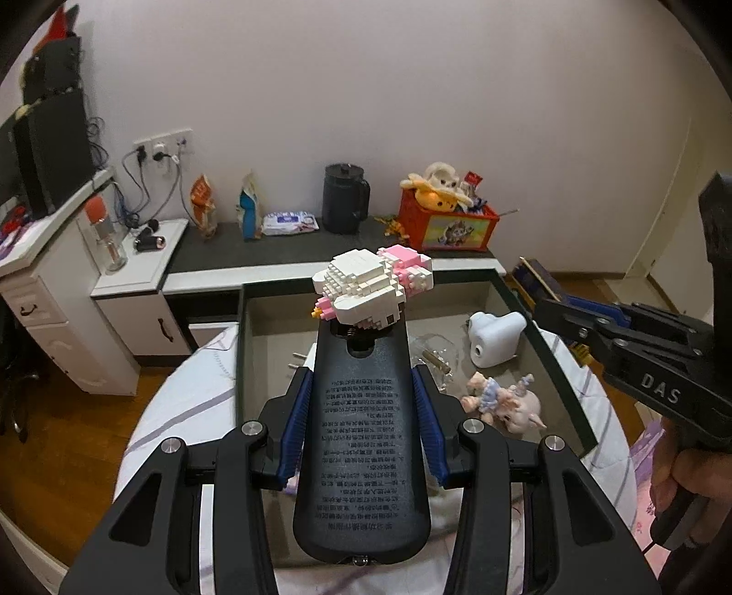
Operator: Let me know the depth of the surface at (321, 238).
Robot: 37.9 inches.
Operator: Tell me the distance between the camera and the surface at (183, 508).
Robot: 1.8 inches.
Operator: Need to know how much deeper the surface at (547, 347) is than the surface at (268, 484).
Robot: 6.7 inches.
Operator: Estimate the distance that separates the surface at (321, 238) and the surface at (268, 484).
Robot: 37.3 inches.
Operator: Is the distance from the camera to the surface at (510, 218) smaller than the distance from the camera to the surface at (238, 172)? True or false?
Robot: False.
